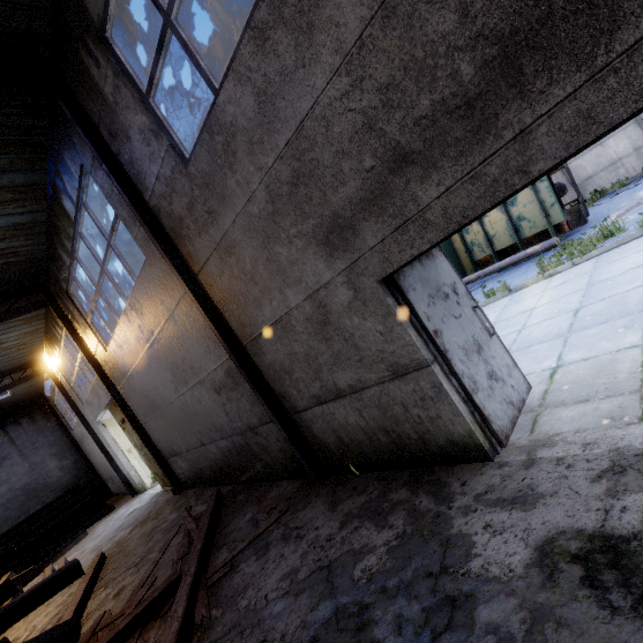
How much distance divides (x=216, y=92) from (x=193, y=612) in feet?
19.9

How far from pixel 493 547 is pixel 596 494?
85cm

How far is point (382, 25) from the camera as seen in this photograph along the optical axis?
273 cm

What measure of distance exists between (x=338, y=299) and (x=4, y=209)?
333 inches

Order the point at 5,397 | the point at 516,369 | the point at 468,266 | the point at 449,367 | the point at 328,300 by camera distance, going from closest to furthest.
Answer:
the point at 449,367, the point at 328,300, the point at 516,369, the point at 468,266, the point at 5,397

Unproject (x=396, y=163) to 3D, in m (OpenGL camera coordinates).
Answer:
(0.63, 1.32, -3.09)

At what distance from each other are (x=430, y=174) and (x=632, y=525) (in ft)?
9.18

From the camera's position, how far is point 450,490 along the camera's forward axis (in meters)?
3.77

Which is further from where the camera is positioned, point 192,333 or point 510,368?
point 192,333

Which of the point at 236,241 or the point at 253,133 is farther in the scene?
the point at 236,241

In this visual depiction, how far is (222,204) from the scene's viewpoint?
4735 mm

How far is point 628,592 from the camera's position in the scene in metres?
2.02

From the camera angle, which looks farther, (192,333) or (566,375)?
(192,333)

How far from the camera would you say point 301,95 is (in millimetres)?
3376

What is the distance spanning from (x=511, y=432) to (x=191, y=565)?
16.1ft

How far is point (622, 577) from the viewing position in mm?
2102

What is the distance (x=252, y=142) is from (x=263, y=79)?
0.61m

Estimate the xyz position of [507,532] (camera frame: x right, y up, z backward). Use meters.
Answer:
(1.46, -1.66, -2.87)

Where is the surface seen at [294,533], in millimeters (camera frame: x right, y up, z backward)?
(-349, -2838, -4916)

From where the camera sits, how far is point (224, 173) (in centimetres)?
446

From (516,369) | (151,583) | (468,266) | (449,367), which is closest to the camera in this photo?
(449,367)

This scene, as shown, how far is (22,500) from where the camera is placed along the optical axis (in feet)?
69.8

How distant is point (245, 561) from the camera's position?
199 inches
